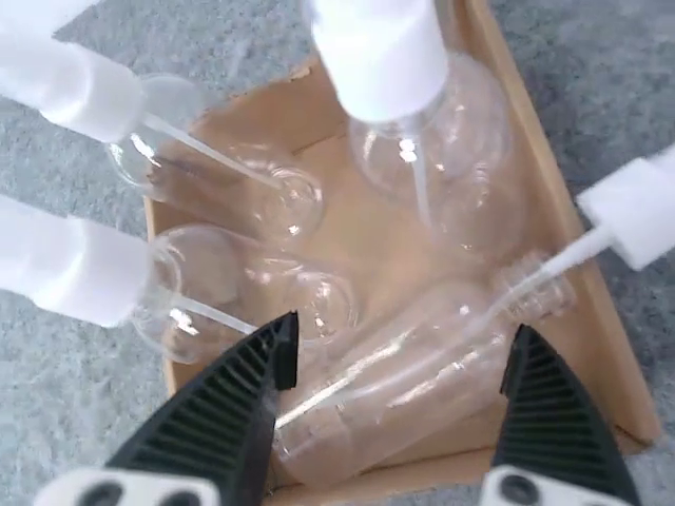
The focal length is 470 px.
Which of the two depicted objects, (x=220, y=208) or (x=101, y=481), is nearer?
(x=101, y=481)

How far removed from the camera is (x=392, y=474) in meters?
0.177

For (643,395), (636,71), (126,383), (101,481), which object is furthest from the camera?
(126,383)

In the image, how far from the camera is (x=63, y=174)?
357 mm

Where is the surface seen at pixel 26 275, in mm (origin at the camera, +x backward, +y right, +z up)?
(-103, -69, -5)

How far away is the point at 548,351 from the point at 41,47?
150 mm

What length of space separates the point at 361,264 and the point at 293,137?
72 mm

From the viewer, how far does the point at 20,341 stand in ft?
1.055

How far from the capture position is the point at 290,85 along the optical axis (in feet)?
0.673

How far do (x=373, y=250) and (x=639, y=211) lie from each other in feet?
0.383

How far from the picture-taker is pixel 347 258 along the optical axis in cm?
22.3

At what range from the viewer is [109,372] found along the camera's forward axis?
0.275 m

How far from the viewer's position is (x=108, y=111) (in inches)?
5.54

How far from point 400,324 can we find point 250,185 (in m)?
0.104

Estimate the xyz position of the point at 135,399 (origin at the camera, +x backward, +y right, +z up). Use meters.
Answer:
(-0.262, -0.115, -0.080)

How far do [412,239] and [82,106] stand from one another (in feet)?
0.438

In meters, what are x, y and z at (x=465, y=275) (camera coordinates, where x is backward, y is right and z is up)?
(-0.196, 0.049, -0.009)

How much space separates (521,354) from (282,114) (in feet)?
0.512

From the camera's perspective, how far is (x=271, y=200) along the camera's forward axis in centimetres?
24.2

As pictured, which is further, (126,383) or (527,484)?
(126,383)

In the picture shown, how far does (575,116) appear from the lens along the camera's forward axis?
0.188m

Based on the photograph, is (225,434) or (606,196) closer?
(225,434)

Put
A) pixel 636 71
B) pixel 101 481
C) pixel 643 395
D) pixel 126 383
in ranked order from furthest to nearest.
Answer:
pixel 126 383
pixel 636 71
pixel 643 395
pixel 101 481
